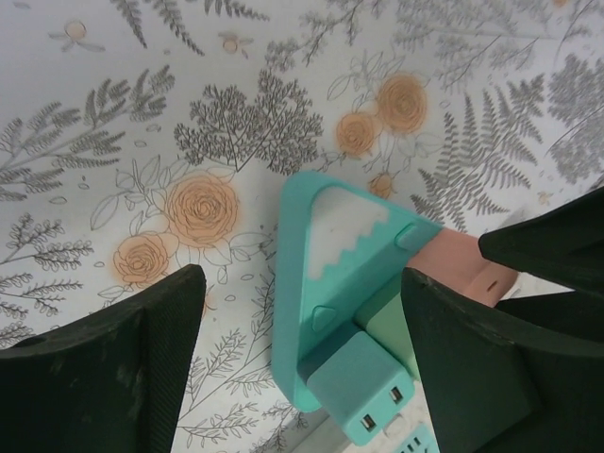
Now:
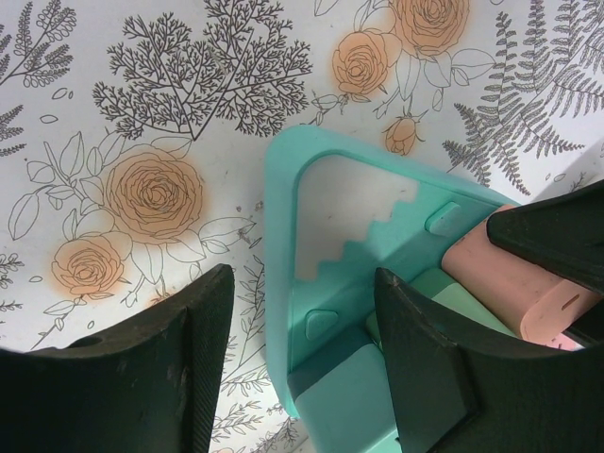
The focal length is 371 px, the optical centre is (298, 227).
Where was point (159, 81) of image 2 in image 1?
[220, 128]
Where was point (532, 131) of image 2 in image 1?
[472, 195]
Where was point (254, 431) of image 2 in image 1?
[248, 435]
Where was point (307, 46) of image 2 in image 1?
[320, 118]
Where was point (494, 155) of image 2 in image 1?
[446, 209]
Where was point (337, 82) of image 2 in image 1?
[339, 144]
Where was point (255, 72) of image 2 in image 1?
[284, 130]
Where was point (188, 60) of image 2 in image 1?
[241, 117]
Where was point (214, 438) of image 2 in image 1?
[213, 438]
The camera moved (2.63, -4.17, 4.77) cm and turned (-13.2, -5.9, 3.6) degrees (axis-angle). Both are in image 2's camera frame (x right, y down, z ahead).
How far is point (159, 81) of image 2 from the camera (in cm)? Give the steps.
Same point in image 1: (220, 128)
Lens distortion: small
Without the rotation = (220, 128) rotated by (13.2, 5.9, -3.6) degrees = (245, 36)
Parallax in x = 245 − 159 = 86 px
Pixels from centre = 245 − 298 = -53 px
Depth = (focal length × move right − pixels from centre × move ahead) ÷ parallax = (371 × 2.63 − (-53) × 4.77) ÷ 86 = (975.73 − (-252.81)) ÷ 86 = 1228.54 ÷ 86 = 14.3 cm
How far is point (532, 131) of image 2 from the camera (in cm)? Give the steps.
Same point in image 1: (472, 195)
Lens distortion: small
Without the rotation = (472, 195) rotated by (13.2, 5.9, -3.6) degrees = (527, 87)
Parallax in y = 87 − 131 = -44 px
Pixels from centre = 87 − 227 = -140 px
Depth = (focal length × move down − pixels from centre × move ahead) ÷ parallax = (371 × (-4.17) − (-140) × 4.77) ÷ (-44) = (-1547.07 − (-667.8)) ÷ (-44) = -879.27 ÷ (-44) = 20.0 cm
